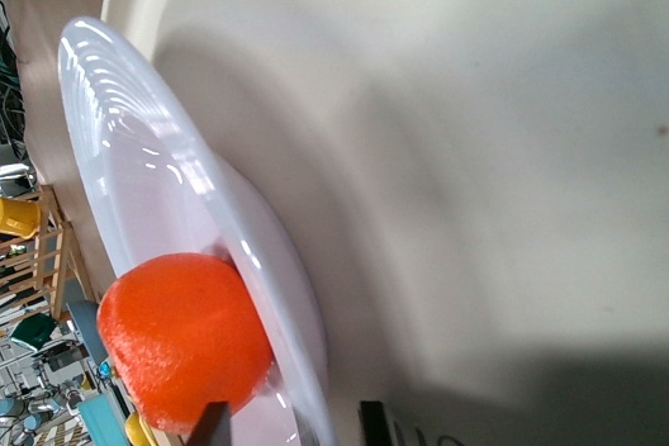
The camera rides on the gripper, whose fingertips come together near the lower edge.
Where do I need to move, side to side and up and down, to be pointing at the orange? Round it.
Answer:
4 centimeters to the left and 3 centimeters up.
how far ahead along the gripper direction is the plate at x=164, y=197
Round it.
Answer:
8 centimeters.
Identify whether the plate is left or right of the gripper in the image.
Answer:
Left.
